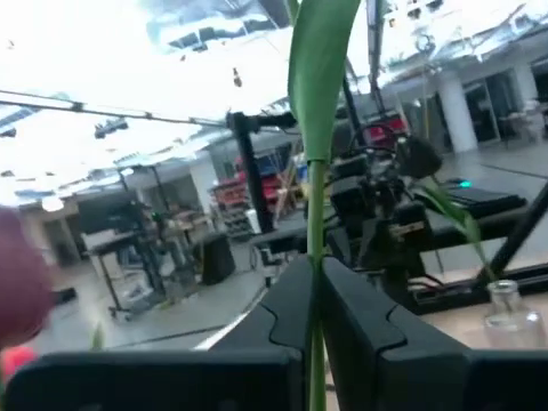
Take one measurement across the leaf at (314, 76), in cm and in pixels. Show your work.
True size ≈ 1.6 cm
Edge pixels: (288, 71), (340, 81)
Size in pixels = √((340 - 288)² + (81 - 71)²) = 53 px
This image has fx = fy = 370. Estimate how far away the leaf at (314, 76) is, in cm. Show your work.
Distance = focal length × true size / size in pixels = 370 × 1.6 / 53 = 11.2 cm
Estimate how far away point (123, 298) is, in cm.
449.0
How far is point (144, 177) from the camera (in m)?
4.619
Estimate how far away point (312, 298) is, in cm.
8.0
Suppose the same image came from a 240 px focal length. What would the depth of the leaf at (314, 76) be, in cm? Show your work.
Distance = focal length × true size / size in pixels = 240 × 1.6 / 53 = 7.2 cm
